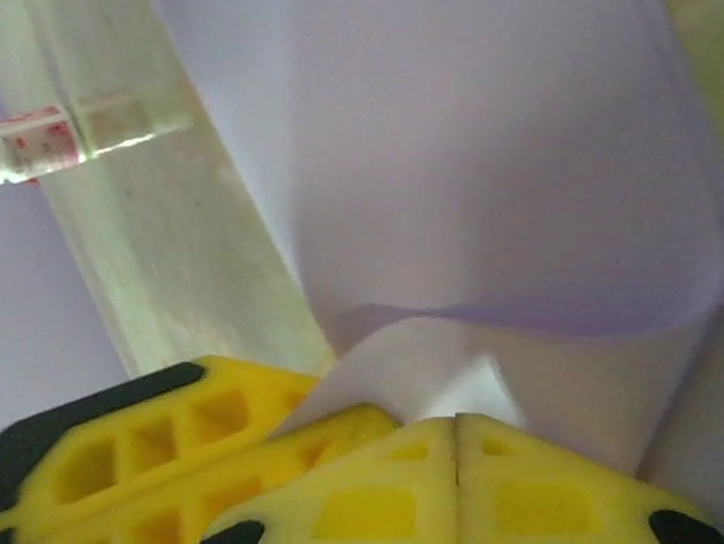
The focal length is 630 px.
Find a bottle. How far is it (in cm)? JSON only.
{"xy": [50, 139], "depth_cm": 28.0}
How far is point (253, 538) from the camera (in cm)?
6.1
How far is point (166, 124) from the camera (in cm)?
17.2
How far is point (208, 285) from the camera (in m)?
0.204
